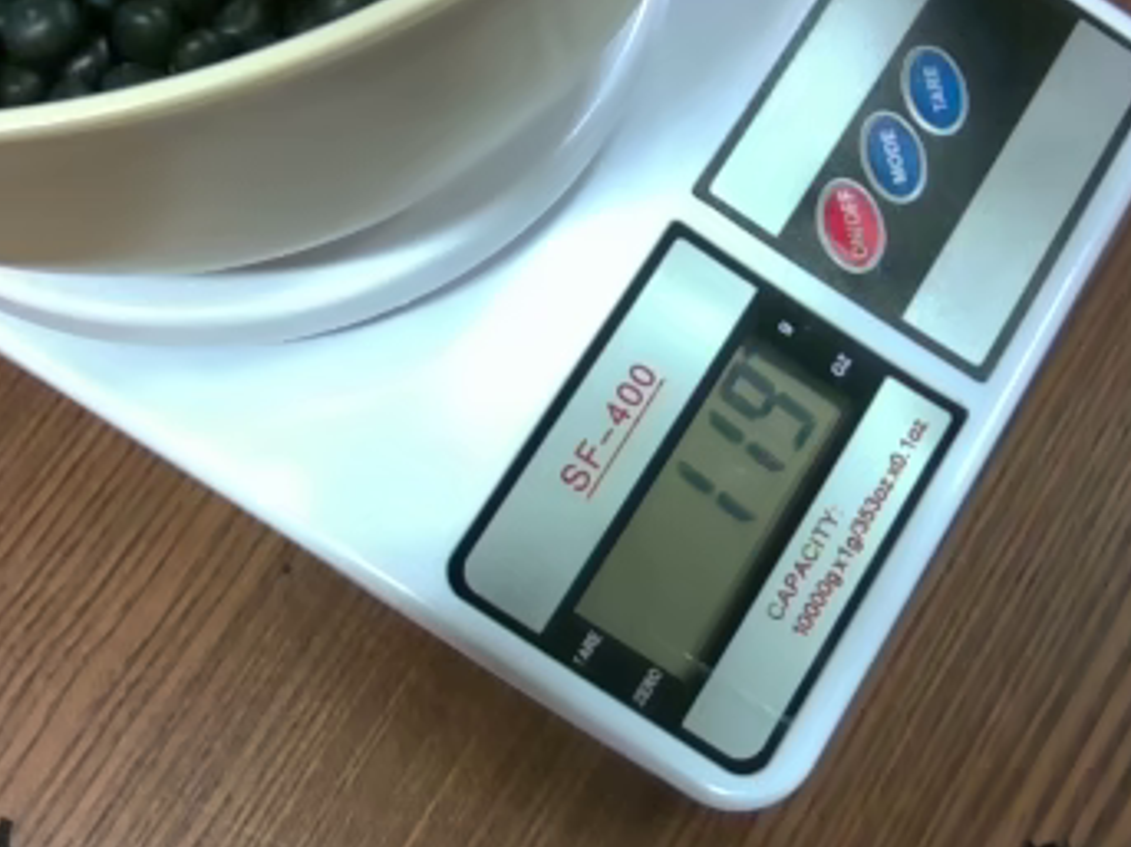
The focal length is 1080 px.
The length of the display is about 5.0 cm.
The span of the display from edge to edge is 2.0 cm.
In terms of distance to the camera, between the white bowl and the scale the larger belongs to the scale.
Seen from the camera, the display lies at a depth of 16.4 cm.
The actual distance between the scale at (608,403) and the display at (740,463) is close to 2.2 cm.
